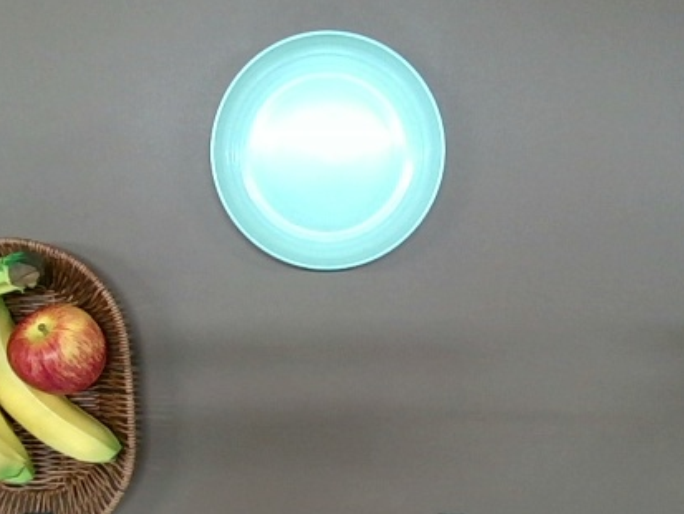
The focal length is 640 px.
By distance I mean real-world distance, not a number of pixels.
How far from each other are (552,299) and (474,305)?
2.77 inches

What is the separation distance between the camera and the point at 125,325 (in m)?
0.565

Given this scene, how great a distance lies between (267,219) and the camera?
21.93 inches

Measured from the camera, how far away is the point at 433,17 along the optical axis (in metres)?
0.569

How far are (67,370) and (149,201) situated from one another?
0.163 meters

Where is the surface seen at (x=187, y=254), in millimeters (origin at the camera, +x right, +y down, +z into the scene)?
(-138, -2, 567)

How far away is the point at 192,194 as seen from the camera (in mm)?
564

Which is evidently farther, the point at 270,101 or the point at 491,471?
the point at 491,471

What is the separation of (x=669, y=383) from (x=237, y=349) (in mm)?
398

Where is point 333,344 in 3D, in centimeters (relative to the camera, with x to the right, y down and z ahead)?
(-0.8, 7.9, 58.2)

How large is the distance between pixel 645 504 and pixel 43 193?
624 mm

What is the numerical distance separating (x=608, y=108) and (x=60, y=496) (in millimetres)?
602

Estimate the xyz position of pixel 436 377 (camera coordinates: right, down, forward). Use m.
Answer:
(0.085, 0.110, 0.591)

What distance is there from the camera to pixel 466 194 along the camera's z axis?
58.2 centimetres

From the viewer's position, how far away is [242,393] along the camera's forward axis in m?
0.579

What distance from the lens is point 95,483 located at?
0.557 meters

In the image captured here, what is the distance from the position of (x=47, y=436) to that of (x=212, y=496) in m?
0.161

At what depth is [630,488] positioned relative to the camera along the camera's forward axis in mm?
612

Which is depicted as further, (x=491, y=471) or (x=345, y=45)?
(x=491, y=471)

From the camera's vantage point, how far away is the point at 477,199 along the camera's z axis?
0.583 meters
